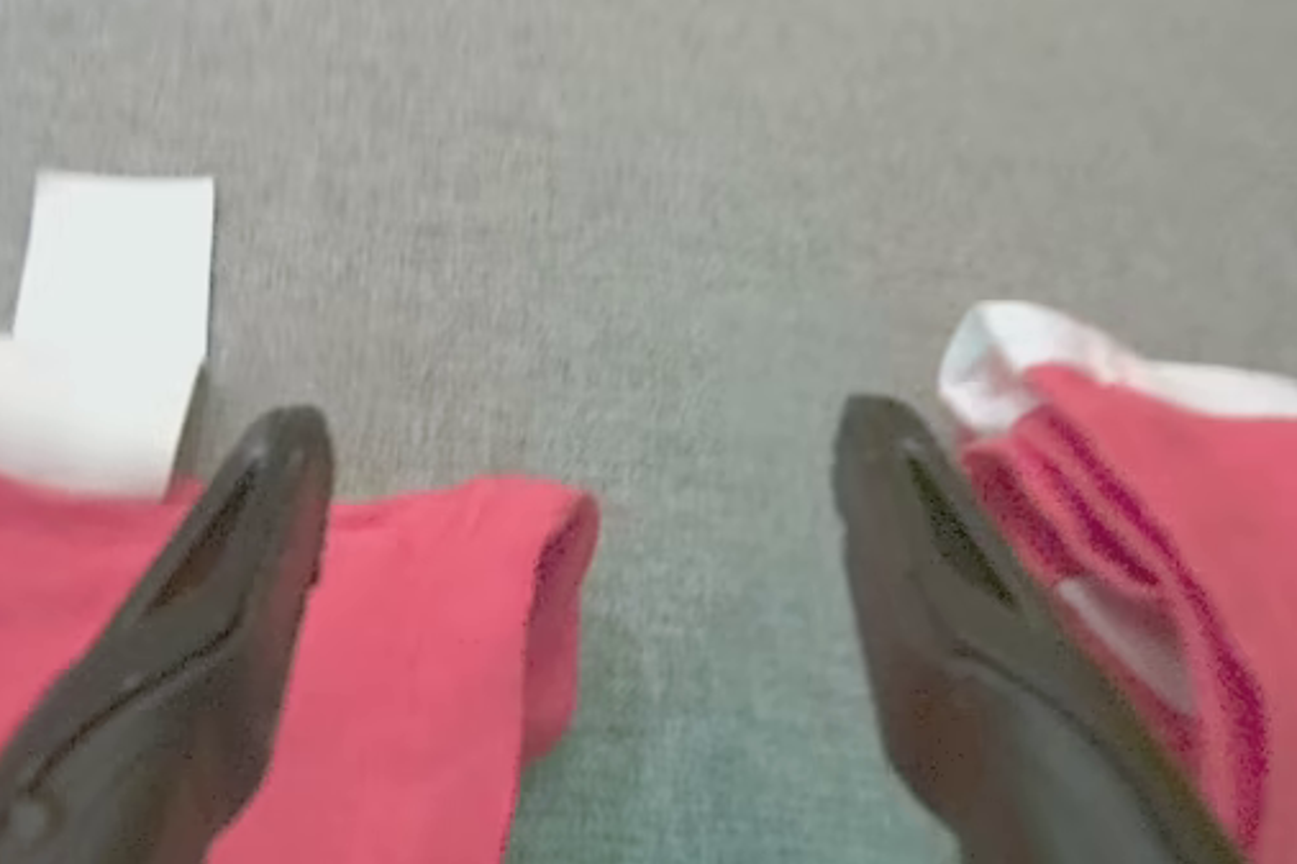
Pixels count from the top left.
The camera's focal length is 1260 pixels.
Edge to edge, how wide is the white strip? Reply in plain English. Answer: Approximately 0.027 metres.
